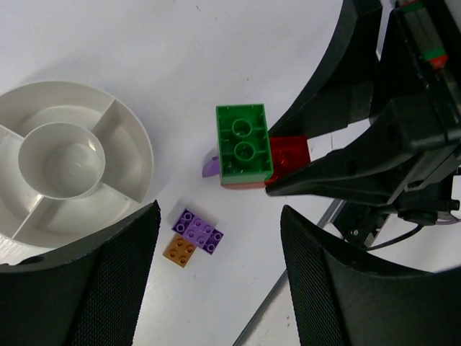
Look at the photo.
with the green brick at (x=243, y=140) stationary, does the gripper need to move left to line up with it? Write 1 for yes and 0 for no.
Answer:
0
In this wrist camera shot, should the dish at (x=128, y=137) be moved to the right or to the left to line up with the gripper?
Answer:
Right
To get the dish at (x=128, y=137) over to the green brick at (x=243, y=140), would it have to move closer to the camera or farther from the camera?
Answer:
Closer
